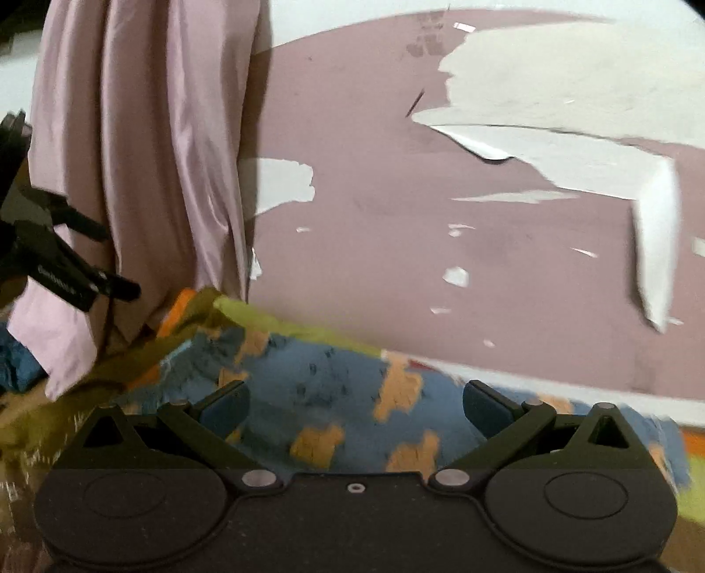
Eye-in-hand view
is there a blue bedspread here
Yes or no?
Yes
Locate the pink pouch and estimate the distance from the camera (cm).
I can't tell, because I don't see any pink pouch.
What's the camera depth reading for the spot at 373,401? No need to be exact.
Roughly 34 centimetres.
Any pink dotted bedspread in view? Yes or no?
No
